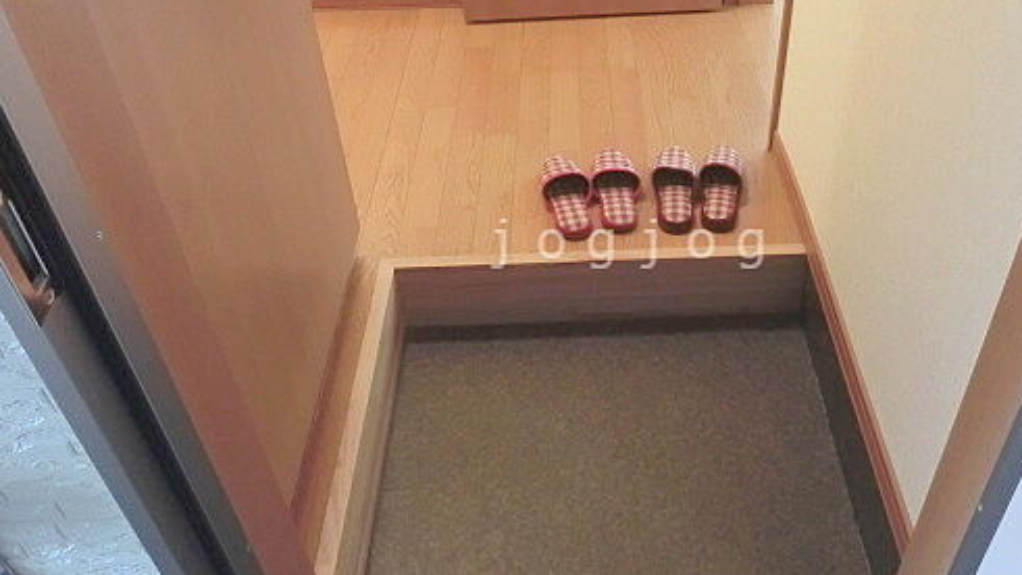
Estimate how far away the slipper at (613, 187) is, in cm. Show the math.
Opposite edges: (615, 150), (615, 233)
Real size parallel to the image plane ~ 17.8 cm
Size in pixels = 233 - 150 = 83 px
Focal length ~ 920 px
Distance from the camera = focal length * real size / size in pixels = 920 * 17.8 / 83 = 197.3 cm
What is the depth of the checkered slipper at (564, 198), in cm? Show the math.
Opposite edges: (564, 158), (569, 240)
Real size parallel to the image plane ~ 17.4 cm
Size in pixels = sqrt((569 - 564)**2 + (240 - 158)**2) = 82 px
Distance from the camera = focal length * real size / size in pixels = 920 * 17.4 / 82 = 195.2 cm
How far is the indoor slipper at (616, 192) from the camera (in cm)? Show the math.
Opposite edges: (615, 150), (615, 233)
Real size parallel to the image plane ~ 17.8 cm
Size in pixels = 233 - 150 = 83 px
Distance from the camera = focal length * real size / size in pixels = 920 * 17.8 / 83 = 197.3 cm
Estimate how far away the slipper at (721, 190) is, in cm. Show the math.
Opposite edges: (720, 147), (720, 234)
Real size parallel to the image plane ~ 18.7 cm
Size in pixels = 234 - 147 = 87 px
Distance from the camera = focal length * real size / size in pixels = 920 * 18.7 / 87 = 197.7 cm
